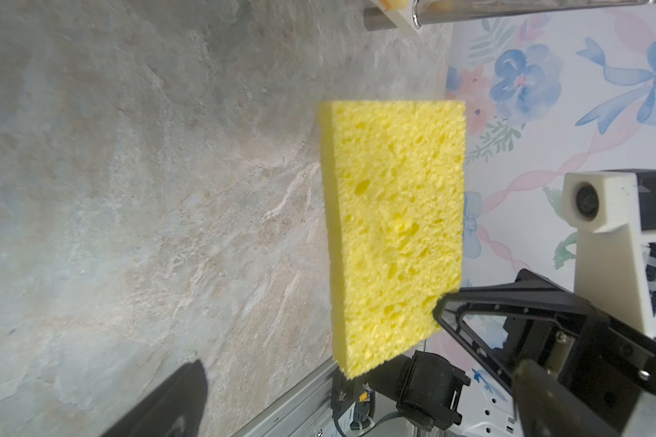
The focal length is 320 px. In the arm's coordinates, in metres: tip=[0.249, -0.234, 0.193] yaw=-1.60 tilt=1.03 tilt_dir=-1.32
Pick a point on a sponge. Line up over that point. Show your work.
Sponge: at (394, 238)
Where the gripper would land: (89, 249)
Offset right in the image ≈ 0.068 m
Offset up in the image ≈ 0.017 m
Image right, in the arm's axes = (cos(yaw), sin(yaw)) = (cos(-1.60), sin(-1.60)) = (-0.029, -1.000)
Image up, in the arm's axes = (-sin(yaw), cos(yaw)) = (1.000, -0.029)
Move = offset right · image right + offset up · image up = 0.068 · (-0.029, -1.000) + 0.017 · (1.000, -0.029) = (0.015, -0.068) m
Target = tip + move = (0.249, -0.234) + (0.015, -0.068) = (0.264, -0.302) m
Distance to move = √(0.015² + (-0.068)²) = 0.070 m
Lined up already (within 0.02 m)? 0.070 ≥ 0.02, so no
